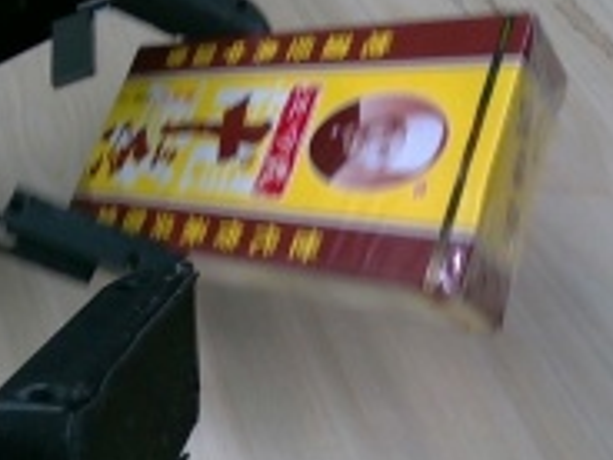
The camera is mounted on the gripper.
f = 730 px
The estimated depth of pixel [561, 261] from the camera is 24 cm.
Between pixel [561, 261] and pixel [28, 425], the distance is 21 cm.
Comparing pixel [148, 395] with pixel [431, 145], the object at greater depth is pixel [431, 145].
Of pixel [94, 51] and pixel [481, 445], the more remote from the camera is pixel [94, 51].
